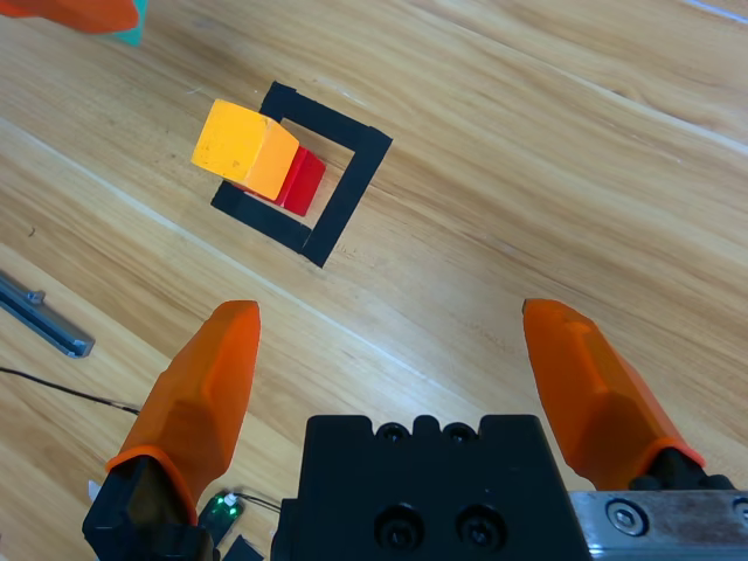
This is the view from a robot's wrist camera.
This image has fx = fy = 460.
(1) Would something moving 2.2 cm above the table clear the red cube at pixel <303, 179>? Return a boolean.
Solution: False
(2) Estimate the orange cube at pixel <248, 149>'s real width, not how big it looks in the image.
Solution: Approximately 5.4 cm
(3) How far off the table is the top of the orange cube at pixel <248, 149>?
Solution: Approximately 7.9 cm
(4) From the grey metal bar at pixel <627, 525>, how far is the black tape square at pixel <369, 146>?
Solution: Approximately 28.7 cm
